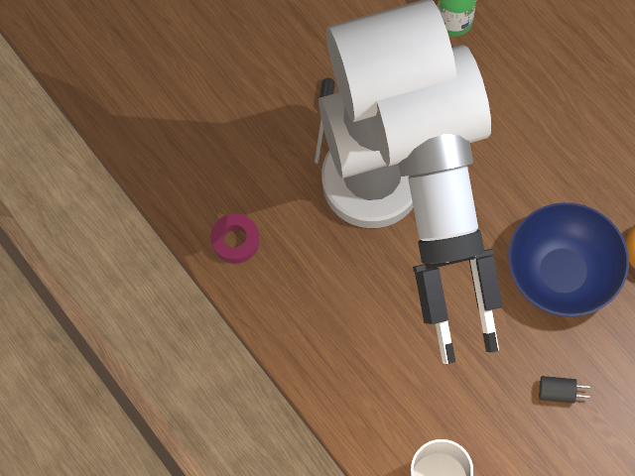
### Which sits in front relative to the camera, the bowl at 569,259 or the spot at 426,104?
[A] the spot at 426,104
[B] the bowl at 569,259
A

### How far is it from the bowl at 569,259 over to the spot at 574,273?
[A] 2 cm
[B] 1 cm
A

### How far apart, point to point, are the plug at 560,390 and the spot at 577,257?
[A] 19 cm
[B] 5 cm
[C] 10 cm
A

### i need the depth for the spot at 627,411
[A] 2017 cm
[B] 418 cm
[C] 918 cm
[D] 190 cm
D

